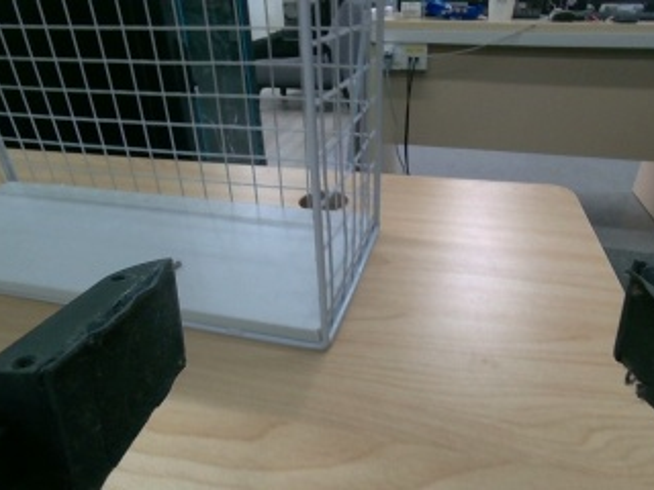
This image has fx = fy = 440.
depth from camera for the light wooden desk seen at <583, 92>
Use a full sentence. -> Measured from the camera, the light wooden desk seen at <583, 92> is 1417 mm away.
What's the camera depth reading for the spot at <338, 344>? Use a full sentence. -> Looking through the camera, the spot at <338, 344> is about 265 mm away.
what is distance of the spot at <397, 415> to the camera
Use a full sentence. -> In camera coordinates, the spot at <397, 415> has a depth of 218 mm.
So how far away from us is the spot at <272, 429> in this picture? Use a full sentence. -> As far as I can tell, the spot at <272, 429> is 216 mm from the camera.
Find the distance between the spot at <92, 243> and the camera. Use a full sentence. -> The range from the camera to the spot at <92, 243> is 363 mm.
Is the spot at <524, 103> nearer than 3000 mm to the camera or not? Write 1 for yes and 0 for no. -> 1
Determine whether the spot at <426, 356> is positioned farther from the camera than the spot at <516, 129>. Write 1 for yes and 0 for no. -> 0
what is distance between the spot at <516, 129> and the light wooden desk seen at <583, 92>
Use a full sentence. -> Between the spot at <516, 129> and the light wooden desk seen at <583, 92>, the distance is 238 mm.
